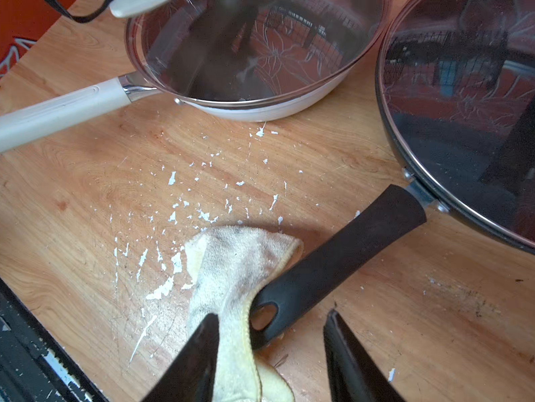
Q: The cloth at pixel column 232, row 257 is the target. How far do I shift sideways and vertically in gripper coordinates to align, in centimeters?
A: left by 4.4 / down by 7.1
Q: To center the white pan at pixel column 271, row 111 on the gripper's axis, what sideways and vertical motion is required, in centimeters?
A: left by 0.4 / up by 5.2
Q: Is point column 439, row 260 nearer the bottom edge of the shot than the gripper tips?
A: no
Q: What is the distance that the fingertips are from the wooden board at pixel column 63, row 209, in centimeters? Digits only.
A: 39.5
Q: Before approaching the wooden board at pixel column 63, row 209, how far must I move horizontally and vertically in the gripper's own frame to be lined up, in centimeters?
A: left by 31.5 / down by 7.9
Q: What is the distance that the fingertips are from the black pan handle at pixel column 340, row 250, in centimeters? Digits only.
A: 8.1
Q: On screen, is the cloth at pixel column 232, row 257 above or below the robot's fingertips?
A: above
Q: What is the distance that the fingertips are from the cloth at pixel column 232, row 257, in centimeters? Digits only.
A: 14.8
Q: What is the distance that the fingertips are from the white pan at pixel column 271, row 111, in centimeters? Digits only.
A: 22.1
